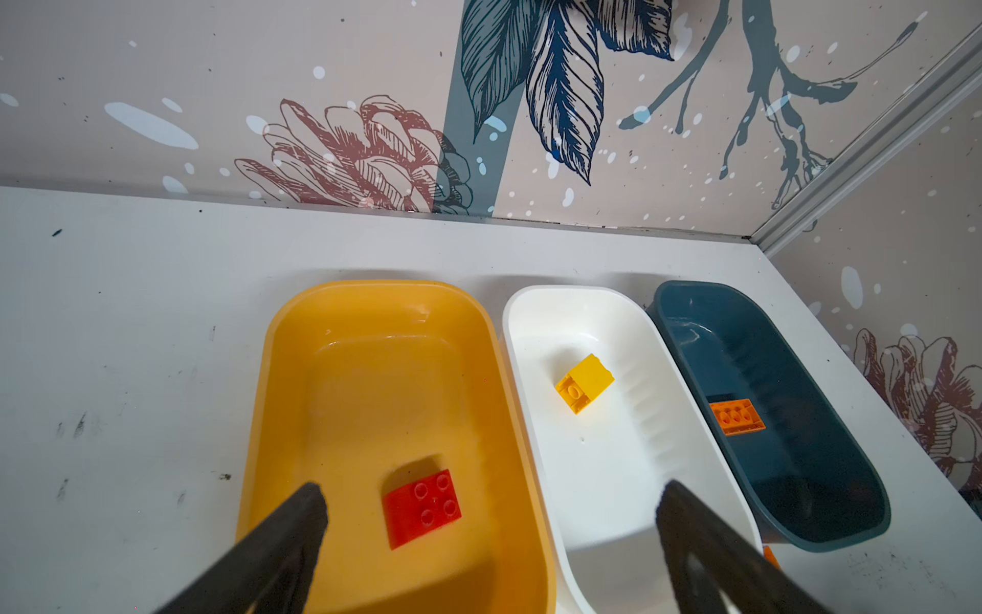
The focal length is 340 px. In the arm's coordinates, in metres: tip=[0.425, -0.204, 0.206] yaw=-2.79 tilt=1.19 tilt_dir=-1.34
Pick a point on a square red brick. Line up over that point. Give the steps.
Square red brick: at (422, 508)
Spot straight below the gripper: (409, 563)
Offset right in the picture: about 0.002 m
Offset up in the picture: about 0.027 m
Picture right, in the arm's axes = (cos(yaw), sin(yaw)) = (cos(-2.79), sin(-2.79)) = (-0.939, -0.344)
Picture up, in the arm's axes = (-sin(yaw), cos(yaw)) = (0.344, -0.939)
Move = offset right * picture right + offset up * picture up = 0.002 * (-0.939, -0.344) + 0.027 * (0.344, -0.939) = (0.007, -0.026) m
Target = tip + move = (0.425, -0.204) + (0.007, -0.026) = (0.432, -0.230) m
Distance to move = sqrt(0.007^2 + (-0.026)^2) = 0.027 m
Lined up already (within 0.02 m)? 0.027 >= 0.02, so no
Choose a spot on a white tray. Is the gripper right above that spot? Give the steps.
White tray: at (611, 479)
Spot straight below the gripper: (409, 563)
Offset right in the picture: about 0.168 m
Offset up in the picture: about 0.061 m
Picture right, in the arm's axes = (cos(yaw), sin(yaw)) = (cos(-2.79), sin(-2.79)) = (-0.939, -0.344)
Picture up, in the arm's axes = (-sin(yaw), cos(yaw)) = (0.344, -0.939)
Move = offset right * picture right + offset up * picture up = 0.168 * (-0.939, -0.344) + 0.061 * (0.344, -0.939) = (-0.137, -0.115) m
Target = tip + move = (0.425, -0.204) + (-0.137, -0.115) = (0.288, -0.319) m
Distance to move = sqrt((-0.137)^2 + (-0.115)^2) = 0.179 m
Lined up (within 0.02 m)? 0.179 >= 0.02, so no
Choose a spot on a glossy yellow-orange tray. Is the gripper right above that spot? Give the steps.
Glossy yellow-orange tray: at (297, 372)
Spot straight below the gripper: (409, 563)
Offset right in the picture: about -0.105 m
Offset up in the picture: about 0.109 m
Picture right, in the arm's axes = (cos(yaw), sin(yaw)) = (cos(-2.79), sin(-2.79)) = (-0.939, -0.344)
Picture up, in the arm's axes = (-sin(yaw), cos(yaw)) = (0.344, -0.939)
Move = offset right * picture right + offset up * picture up = -0.105 * (-0.939, -0.344) + 0.109 * (0.344, -0.939) = (0.136, -0.066) m
Target = tip + move = (0.425, -0.204) + (0.136, -0.066) = (0.561, -0.270) m
Distance to move = sqrt(0.136^2 + (-0.066)^2) = 0.151 m
Lined up (within 0.02 m)? 0.151 >= 0.02, so no
